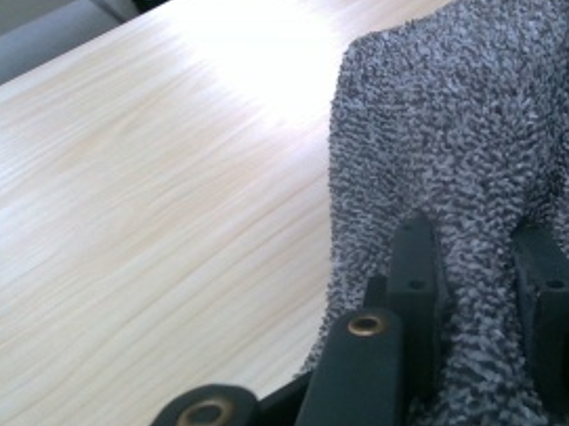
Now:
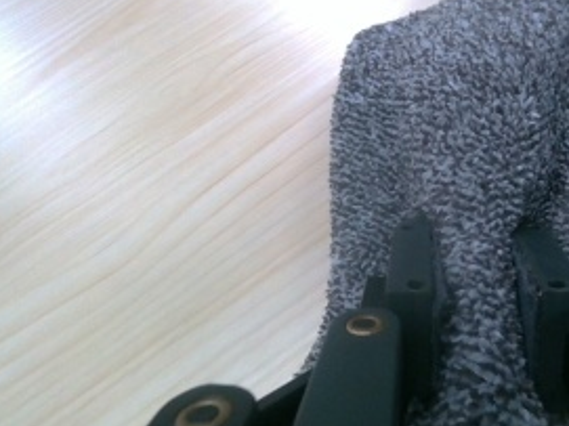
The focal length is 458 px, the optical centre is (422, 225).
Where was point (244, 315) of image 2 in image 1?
out of view
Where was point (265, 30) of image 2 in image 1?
[190, 173]
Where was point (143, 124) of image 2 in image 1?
[77, 260]
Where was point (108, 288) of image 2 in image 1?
[32, 417]
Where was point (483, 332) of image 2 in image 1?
moved
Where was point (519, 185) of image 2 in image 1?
moved
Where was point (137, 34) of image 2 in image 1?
[76, 176]
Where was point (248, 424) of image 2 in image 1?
on the gripper
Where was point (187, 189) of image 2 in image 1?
[114, 319]
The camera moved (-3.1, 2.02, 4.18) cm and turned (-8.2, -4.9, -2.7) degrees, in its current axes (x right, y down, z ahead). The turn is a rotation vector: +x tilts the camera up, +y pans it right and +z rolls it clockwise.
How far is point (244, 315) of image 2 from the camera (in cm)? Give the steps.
In image 1: out of view, so can't triangulate
Depth by eye ≈ 15.3 cm
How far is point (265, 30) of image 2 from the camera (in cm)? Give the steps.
In image 1: (190, 173)
Lens distortion: small
With the camera's turn undone = (190, 173) rotated by (8.2, 4.9, 2.7) degrees = (236, 98)
Parallax in y = 98 - 30 = 68 px
Pixels from centre = 98 - 225 = -127 px
Depth = (focal length × move down - pixels from centre × move ahead) / parallax = (458 × 2.02 - (-127) × 4.18) / 68 = (925.16 - (-530.86)) / 68 = 1456.02 / 68 = 21.4 cm
